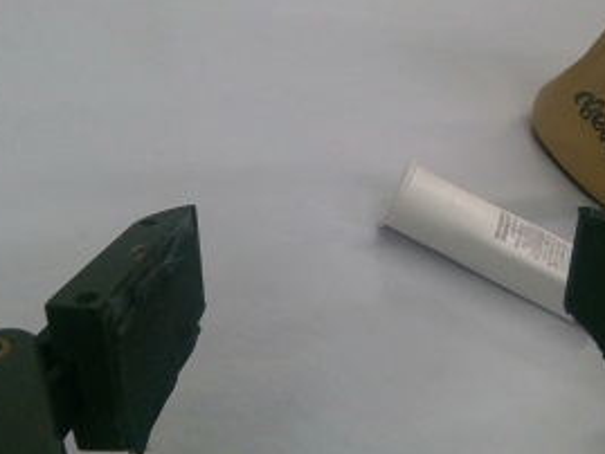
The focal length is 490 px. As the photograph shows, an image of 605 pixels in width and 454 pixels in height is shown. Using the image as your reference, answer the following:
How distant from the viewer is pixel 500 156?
222 mm

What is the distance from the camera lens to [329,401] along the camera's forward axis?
0.142m

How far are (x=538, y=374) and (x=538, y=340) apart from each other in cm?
1.3

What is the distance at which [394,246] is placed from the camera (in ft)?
0.588

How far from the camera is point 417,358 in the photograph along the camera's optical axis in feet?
0.507

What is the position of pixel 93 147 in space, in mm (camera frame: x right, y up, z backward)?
(-75, 29, -180)

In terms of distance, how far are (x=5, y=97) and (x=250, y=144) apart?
3.56 inches

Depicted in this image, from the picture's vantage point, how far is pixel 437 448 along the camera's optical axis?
0.139 metres

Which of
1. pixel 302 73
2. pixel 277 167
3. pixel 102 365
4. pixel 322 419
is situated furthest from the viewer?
pixel 302 73

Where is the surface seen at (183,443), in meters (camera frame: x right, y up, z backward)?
(-0.031, -0.056, -0.128)

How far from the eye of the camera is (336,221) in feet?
0.594

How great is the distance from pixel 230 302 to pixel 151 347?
0.258 feet

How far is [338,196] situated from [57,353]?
0.132m

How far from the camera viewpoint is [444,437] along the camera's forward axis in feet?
0.463

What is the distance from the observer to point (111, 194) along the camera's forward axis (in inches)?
6.68

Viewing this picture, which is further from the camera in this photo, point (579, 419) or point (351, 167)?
point (351, 167)

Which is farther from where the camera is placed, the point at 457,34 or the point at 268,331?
the point at 457,34

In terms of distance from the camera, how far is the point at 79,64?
204mm

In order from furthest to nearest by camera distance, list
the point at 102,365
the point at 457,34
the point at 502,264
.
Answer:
the point at 457,34, the point at 502,264, the point at 102,365

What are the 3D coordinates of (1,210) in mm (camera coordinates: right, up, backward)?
(-94, 5, -159)

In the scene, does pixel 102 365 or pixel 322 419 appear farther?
pixel 322 419

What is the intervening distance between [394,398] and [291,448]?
1.35 inches

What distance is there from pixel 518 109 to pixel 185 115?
168 mm
